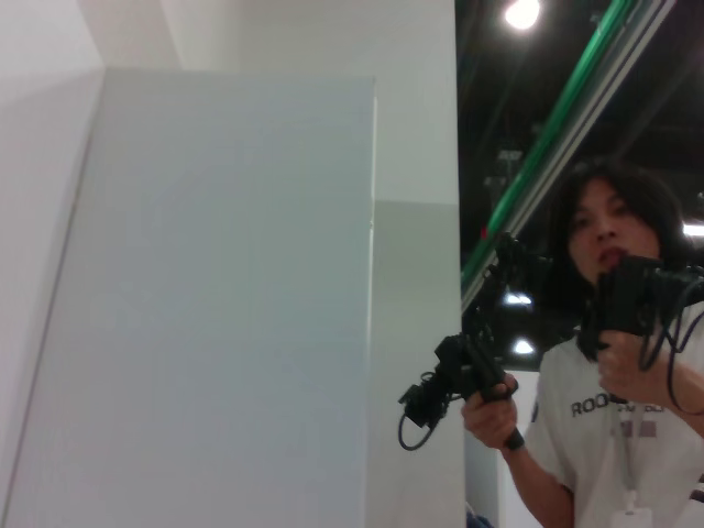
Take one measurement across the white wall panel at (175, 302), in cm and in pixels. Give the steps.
True span ≈ 38.0 cm
Endpoints: (53, 298), (368, 309)
Apparent span = √((368 - 53)² + (309 - 298)²) = 315 px
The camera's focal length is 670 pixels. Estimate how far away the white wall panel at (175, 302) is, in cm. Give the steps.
Distance = focal length · true span / apparent span = 670 · 38.0 / 315 = 80.8 cm
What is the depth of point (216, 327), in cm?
80.8
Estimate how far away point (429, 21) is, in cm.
248.2
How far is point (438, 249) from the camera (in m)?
2.139
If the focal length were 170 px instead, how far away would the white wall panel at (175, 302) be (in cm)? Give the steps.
Distance = focal length · true span / apparent span = 170 · 38.0 / 315 = 20.5 cm
